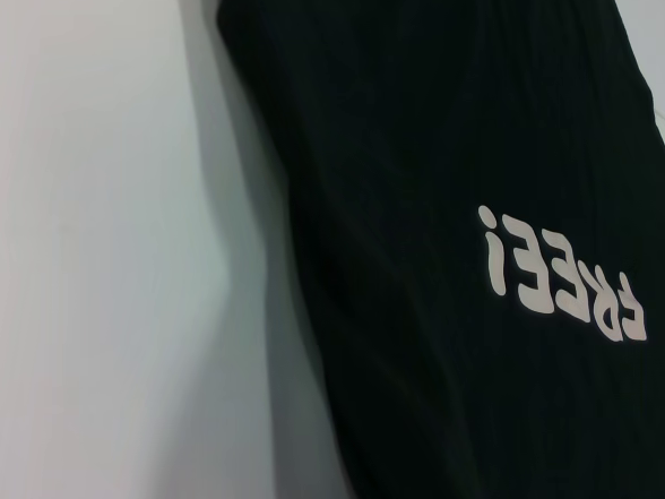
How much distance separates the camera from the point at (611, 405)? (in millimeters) 365 mm
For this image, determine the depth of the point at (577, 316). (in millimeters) 378 mm
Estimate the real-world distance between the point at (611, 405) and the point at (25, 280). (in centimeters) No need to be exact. 30 cm
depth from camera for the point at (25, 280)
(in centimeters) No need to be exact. 17 cm
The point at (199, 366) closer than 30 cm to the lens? yes
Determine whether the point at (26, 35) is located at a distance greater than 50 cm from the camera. no
